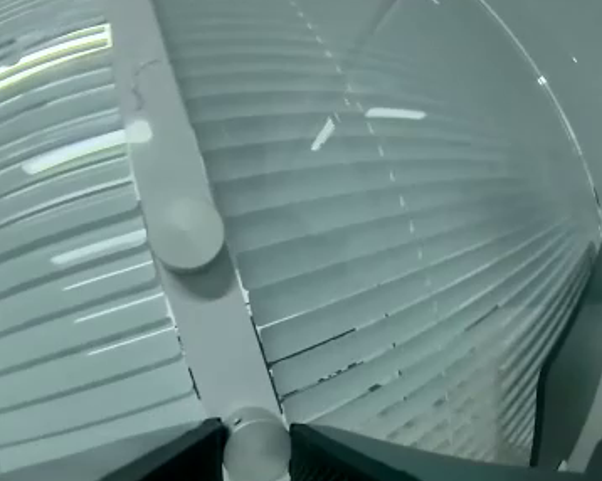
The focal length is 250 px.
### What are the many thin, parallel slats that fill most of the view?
Window blinds

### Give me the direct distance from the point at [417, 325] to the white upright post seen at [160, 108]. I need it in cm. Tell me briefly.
approx 22cm

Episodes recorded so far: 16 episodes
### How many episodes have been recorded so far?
16 episodes

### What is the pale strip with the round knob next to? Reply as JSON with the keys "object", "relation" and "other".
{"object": "pale strip with the round knob", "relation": "next to", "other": "slatted blinds"}

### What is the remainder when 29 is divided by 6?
5

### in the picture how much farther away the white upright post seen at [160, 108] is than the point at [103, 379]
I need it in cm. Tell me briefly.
Roughly 4cm.

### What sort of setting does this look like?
Indoors, by a window

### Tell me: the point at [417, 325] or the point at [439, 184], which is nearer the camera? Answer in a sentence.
The point at [417, 325] sits closer.

